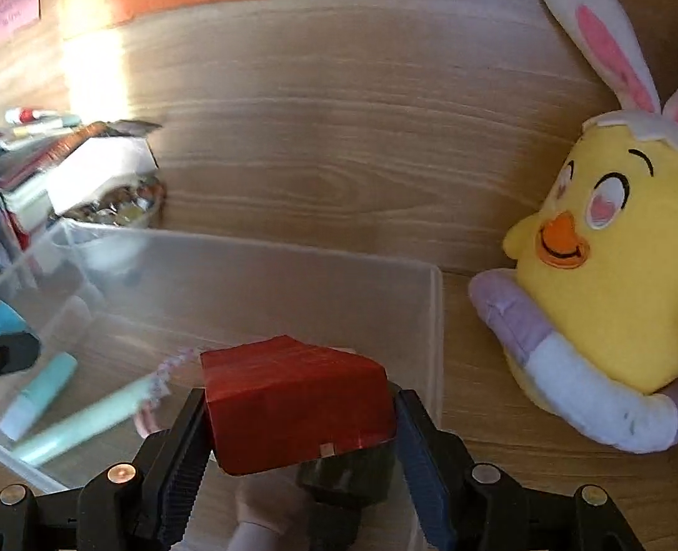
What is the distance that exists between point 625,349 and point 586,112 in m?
0.173

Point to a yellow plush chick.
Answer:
(638,289)

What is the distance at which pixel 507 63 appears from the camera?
0.213 meters

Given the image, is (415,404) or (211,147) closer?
(415,404)

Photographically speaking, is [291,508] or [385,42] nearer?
[291,508]

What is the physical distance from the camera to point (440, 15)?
205 mm

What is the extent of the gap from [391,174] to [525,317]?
0.518 ft

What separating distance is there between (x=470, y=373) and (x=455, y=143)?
158mm

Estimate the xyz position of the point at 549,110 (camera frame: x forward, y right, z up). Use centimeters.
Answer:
(22.2, 14.8, 11.6)

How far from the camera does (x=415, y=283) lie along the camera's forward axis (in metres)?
0.198

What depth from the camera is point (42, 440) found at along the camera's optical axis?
0.153 m

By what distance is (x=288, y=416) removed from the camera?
9.8cm

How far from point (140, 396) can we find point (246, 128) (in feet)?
0.687

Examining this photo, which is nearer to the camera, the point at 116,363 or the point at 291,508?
the point at 291,508

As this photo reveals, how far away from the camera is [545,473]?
17.4 centimetres

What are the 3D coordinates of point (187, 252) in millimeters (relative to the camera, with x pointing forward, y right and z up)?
(215, -88, 14)

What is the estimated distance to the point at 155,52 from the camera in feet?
0.819

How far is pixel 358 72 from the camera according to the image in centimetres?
24.2
